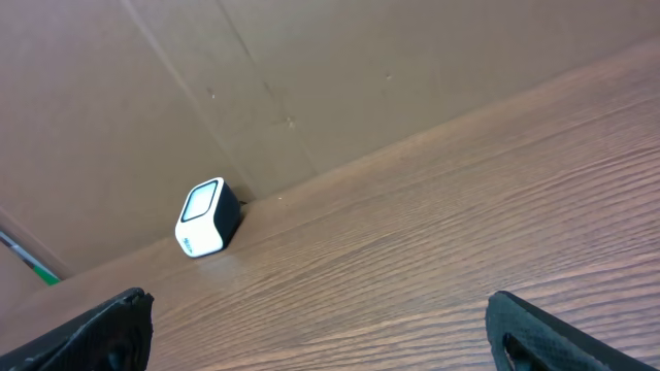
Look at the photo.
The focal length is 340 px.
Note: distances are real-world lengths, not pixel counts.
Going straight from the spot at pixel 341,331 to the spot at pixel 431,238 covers 13.7 centimeters.
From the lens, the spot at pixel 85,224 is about 80.9 centimeters away.
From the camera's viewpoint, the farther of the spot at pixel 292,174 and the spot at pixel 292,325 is the spot at pixel 292,174.
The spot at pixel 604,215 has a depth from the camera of 28.7 centimeters.
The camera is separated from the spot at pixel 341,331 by 31.8 centimeters.
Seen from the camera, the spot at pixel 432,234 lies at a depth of 36.8 centimeters.
